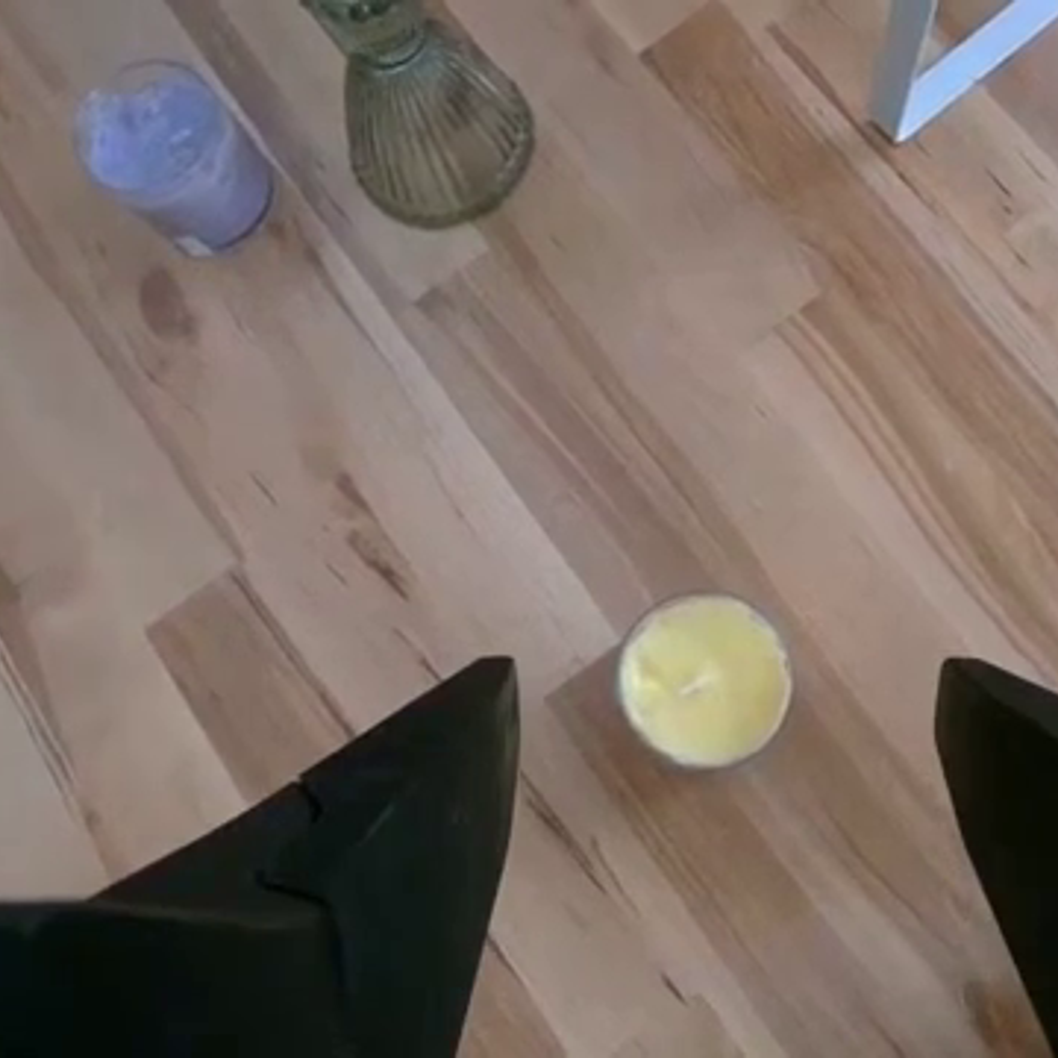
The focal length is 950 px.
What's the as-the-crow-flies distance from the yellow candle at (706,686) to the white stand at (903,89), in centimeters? around 20.7 centimeters
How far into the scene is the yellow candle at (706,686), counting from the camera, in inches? around 10.9 inches
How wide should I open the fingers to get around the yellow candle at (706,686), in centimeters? around 4.9 centimeters
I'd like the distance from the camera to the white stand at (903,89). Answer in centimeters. around 31.5 centimeters
